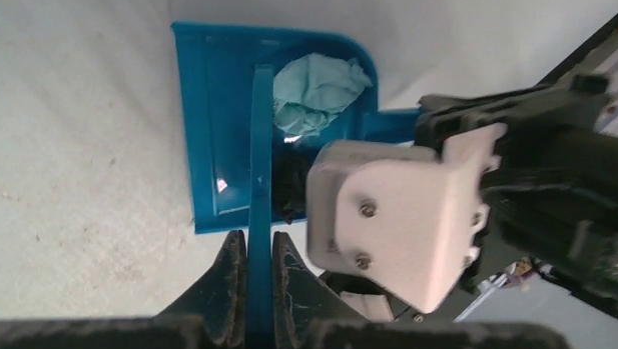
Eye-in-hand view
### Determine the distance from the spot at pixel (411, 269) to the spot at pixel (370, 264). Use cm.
Approx. 1.3 centimeters.

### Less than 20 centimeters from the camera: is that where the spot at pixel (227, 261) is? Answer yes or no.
Yes.

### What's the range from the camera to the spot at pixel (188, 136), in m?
Approx. 0.254 meters.

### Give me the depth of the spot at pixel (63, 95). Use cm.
Approx. 22.0 centimeters.

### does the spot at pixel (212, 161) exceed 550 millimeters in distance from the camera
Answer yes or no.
No.

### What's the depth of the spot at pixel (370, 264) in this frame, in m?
Approx. 0.140 meters.

